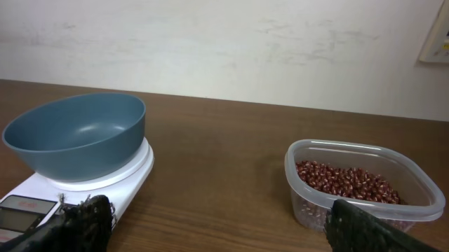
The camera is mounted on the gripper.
<question>Say how far the tool tip is from the scale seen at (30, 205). (Unit: centimeters) Use a full sentence.</question>
<answer>From the end effector fingertips to the scale it is 30.4 cm.</answer>
<question>Say how far the tool tip is from the bowl seen at (75, 137). (Unit: centimeters) Use a full sentence.</question>
<answer>From the end effector fingertips to the bowl seen at (75, 137) it is 36.1 cm.</answer>
